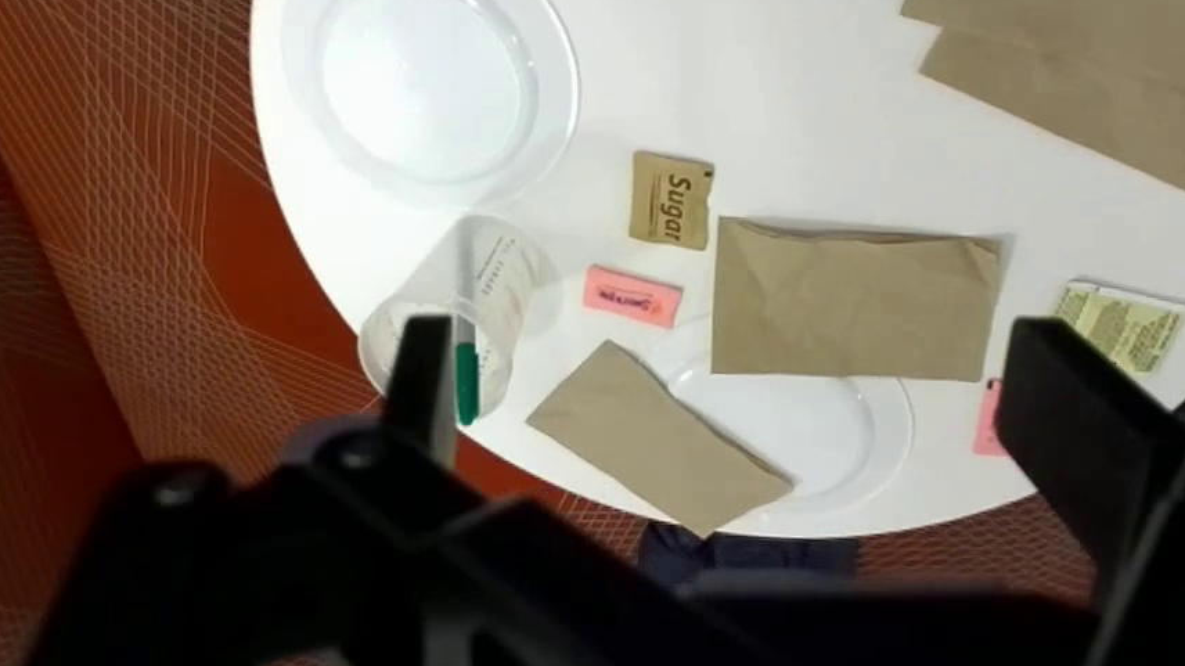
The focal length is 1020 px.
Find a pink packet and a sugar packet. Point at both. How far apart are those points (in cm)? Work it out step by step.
Pink packet: at (631, 295), depth ~ 66.8 cm
Sugar packet: at (672, 200), depth ~ 61.9 cm
Gap in the image plane ~ 6.4 cm
Depth gap = 66.8 - 61.9 = 4.9 cm
Total distance = sqrt(gap in the image plane**2 + depth gap**2) = sqrt(6.4**2 + 4.9**2) = 8.1 cm
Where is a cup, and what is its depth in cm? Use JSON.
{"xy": [503, 280], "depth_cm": 65.5}
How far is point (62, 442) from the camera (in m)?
1.31
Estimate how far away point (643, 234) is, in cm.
63.9
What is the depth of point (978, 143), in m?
0.55
